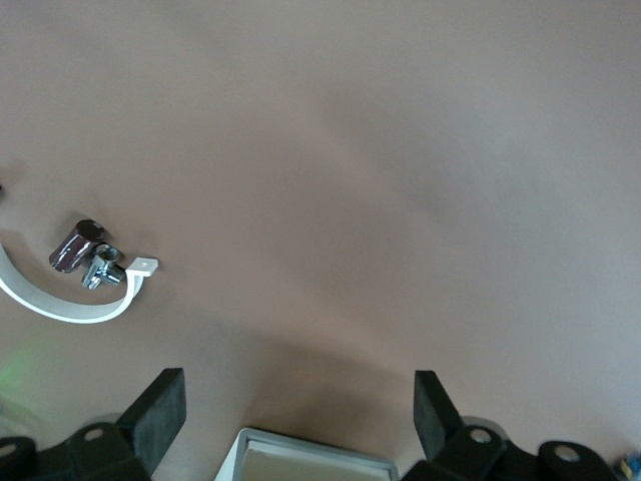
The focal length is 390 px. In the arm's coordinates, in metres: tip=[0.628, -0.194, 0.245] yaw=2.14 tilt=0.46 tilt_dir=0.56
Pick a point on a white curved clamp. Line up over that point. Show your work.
White curved clamp: pixel (14, 285)
Going straight down, the gripper lands at: (311, 174)
Offset right in the picture ≈ -0.348 m
Offset up in the picture ≈ -0.126 m
Picture right, in the arm's axes = (cos(yaw), sin(yaw)) = (cos(2.14), sin(2.14)) = (-0.539, 0.842)
Picture up, in the arm's axes = (-sin(yaw), cos(yaw)) = (-0.842, -0.539)
Move = offset right × picture right + offset up × picture up = -0.348 × (-0.539, 0.842) + (-0.126) × (-0.842, -0.539) = (0.294, -0.225) m
Goal = tip + move = (0.628, -0.194) + (0.294, -0.225) = (0.922, -0.419) m
Distance to move = √(0.294² + (-0.225)²) = 0.370 m
Lined up to begin with (within 0.02 m)? 0.370 ≥ 0.02, so no
